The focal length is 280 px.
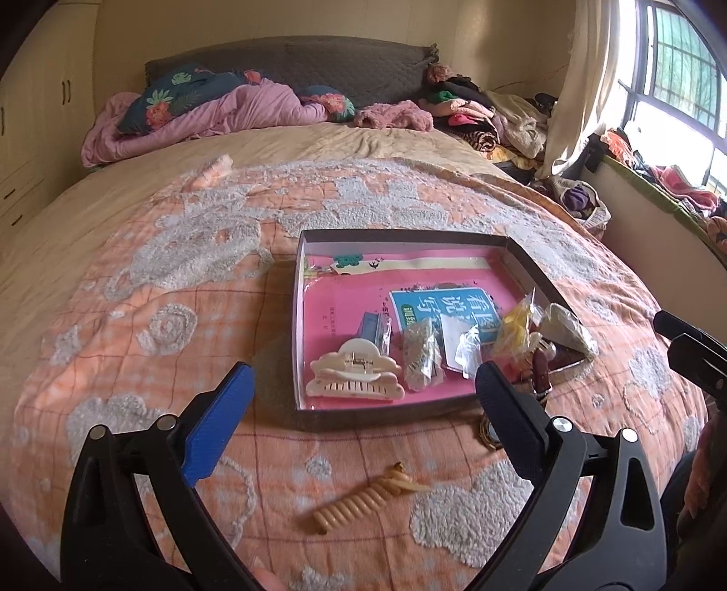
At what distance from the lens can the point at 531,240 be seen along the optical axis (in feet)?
1.505

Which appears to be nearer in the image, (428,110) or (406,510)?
(406,510)

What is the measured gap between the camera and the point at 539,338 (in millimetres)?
219

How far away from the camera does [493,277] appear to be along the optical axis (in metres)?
0.350

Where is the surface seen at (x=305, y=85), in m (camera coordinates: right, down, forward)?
(-0.375, -1.334, 1.448)

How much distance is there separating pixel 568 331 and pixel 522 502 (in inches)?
6.50

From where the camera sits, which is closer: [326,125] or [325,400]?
[325,400]

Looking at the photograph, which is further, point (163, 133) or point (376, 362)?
point (163, 133)

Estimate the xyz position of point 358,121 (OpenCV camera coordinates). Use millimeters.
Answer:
(-23, -814, 1182)

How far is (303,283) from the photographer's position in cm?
30.5

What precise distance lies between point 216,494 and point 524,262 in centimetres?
42.6

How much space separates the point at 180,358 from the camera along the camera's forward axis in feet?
0.708

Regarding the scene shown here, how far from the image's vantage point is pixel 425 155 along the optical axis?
858 millimetres

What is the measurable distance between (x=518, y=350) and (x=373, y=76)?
195.6 cm

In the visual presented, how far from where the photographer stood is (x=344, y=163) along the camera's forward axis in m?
0.653

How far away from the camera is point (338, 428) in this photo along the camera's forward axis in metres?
0.185

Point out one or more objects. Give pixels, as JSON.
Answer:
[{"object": "coiled hair tie", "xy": [364, 500]}]

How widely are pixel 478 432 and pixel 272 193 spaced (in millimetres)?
496
